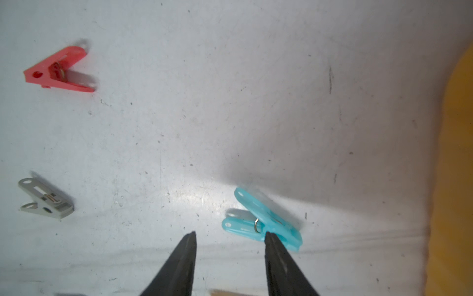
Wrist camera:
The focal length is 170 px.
**how far away is the teal clothespin at [266, 223] from the camera in this shot
Answer in centimetres. Return JSON.**
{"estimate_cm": 11.8}

**For the teal clothespin at [266, 223], what's the left/right correction for the gripper (centimetres)? Return JSON. Count right as positive.**
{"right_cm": 2.4}

